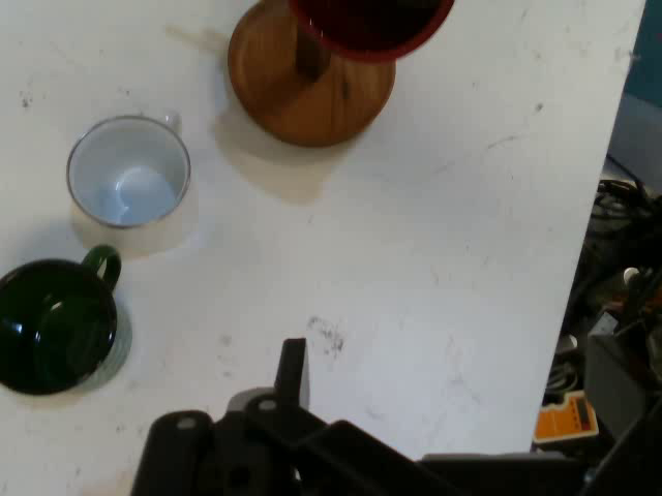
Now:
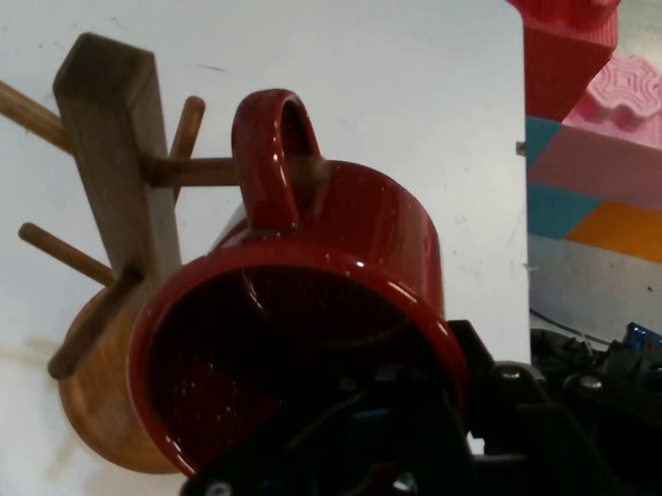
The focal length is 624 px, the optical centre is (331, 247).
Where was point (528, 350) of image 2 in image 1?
[612, 121]
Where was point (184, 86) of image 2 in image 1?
out of view
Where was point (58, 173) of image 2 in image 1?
out of view
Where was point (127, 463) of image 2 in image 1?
[270, 128]
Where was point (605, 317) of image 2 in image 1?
out of view
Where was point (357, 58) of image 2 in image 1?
out of view
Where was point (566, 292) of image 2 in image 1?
out of view
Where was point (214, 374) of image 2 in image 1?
out of view
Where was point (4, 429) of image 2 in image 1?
[182, 90]
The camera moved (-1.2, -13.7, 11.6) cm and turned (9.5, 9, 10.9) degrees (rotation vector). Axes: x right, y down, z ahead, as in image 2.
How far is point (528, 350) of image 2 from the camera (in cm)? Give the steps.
Same point in image 1: (612, 121)
Lens distortion: small
Corrected for the turn = (612, 121) rotated by (-9.5, -9, -10.9) degrees = (479, 192)
Disparity in y = 192 − 350 = -158 px
Pixels from centre = 192 − 247 = -55 px
Depth = (focal length × move down − pixels from centre × move ahead) ÷ disparity = (624 × (-13.7) − (-55) × 11.6) ÷ (-158) = (-8548.8 − (-638)) ÷ (-158) = -7910.8 ÷ (-158) = 50.1 cm
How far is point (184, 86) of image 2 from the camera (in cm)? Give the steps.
Same point in image 1: out of view, so can't triangulate
Depth ≈ 57.2 cm
